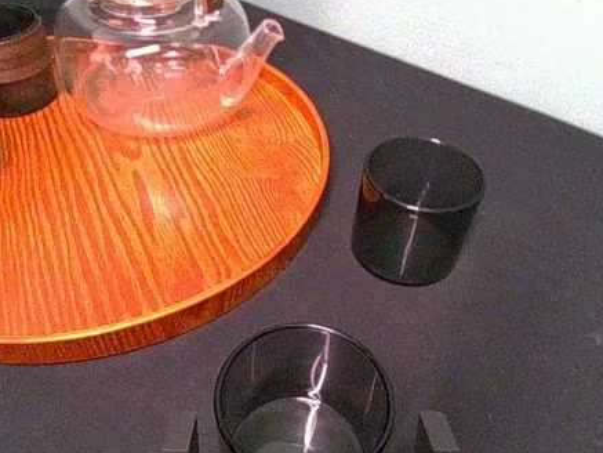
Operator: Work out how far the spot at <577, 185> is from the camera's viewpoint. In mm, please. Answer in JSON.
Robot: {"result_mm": 388}
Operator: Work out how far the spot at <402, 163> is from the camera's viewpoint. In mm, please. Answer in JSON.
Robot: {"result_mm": 328}
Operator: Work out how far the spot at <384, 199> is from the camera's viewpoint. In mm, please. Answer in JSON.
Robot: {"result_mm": 284}
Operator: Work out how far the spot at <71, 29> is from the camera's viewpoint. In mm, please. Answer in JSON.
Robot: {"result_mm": 375}
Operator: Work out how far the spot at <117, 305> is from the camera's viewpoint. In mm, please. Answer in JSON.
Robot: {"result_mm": 287}
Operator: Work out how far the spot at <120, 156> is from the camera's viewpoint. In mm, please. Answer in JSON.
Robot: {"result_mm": 384}
